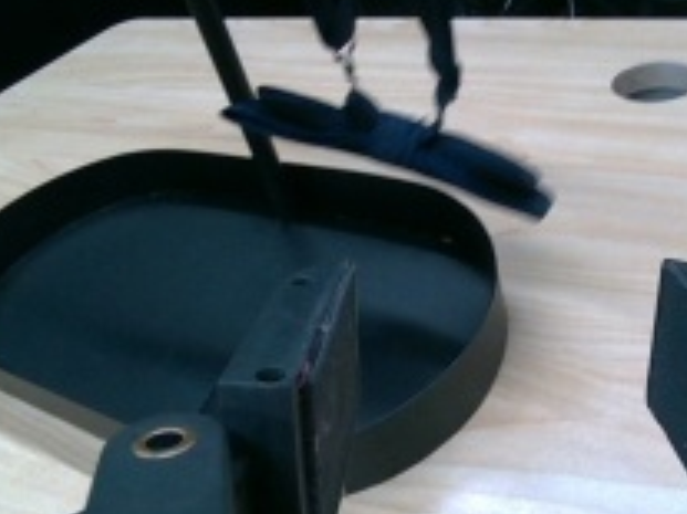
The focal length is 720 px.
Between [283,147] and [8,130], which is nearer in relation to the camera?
[283,147]

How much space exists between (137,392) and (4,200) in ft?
0.808

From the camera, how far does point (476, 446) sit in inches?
9.56

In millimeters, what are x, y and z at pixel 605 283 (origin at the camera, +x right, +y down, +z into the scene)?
(108, 11, 286)

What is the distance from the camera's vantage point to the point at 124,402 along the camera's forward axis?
311 mm

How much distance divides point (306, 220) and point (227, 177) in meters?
0.057

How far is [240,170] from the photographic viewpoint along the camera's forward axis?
395mm

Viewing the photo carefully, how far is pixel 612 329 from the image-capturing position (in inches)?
10.42

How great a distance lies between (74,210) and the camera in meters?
0.443

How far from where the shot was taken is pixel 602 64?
0.430 meters

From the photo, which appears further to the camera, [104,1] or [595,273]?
[104,1]

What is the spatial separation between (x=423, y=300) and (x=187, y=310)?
0.375ft

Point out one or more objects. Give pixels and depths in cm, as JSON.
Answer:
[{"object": "tray", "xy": [443, 376], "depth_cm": 23.1}]

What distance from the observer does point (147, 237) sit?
1.347 ft

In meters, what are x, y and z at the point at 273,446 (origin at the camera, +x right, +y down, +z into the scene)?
(-0.007, 0.019, 0.075)

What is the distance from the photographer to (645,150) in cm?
34.9

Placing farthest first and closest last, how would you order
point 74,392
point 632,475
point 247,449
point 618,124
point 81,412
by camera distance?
point 618,124 > point 74,392 > point 81,412 > point 632,475 > point 247,449

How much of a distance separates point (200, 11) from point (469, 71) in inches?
8.44
